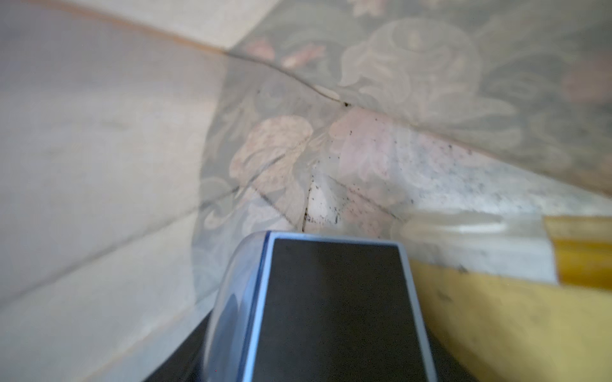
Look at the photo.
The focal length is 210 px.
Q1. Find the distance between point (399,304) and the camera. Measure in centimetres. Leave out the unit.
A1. 6.5

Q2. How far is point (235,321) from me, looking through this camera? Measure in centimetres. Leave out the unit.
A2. 6.3

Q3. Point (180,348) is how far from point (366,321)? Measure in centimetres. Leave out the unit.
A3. 5.4

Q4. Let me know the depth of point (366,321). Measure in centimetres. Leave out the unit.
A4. 6.1

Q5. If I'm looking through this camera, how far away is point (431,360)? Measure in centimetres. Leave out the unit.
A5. 5.8

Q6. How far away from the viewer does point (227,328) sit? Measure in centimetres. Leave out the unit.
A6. 6.4

